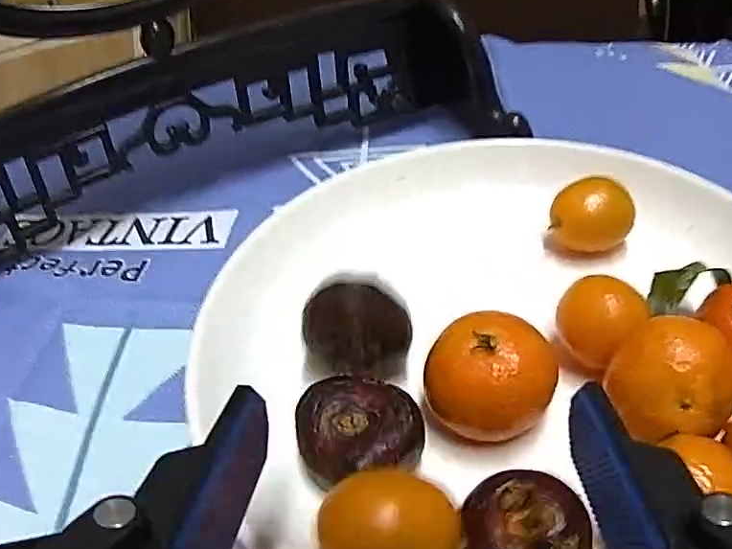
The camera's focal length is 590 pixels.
is the mandarin at (491, 374) thinner than 8 centimetres across yep
If I'm looking through this camera, how far away is the white plate at (448, 222)? 29 centimetres
The dark fruit at (528, 538) or the mandarin at (491, 374), farther from camera? the mandarin
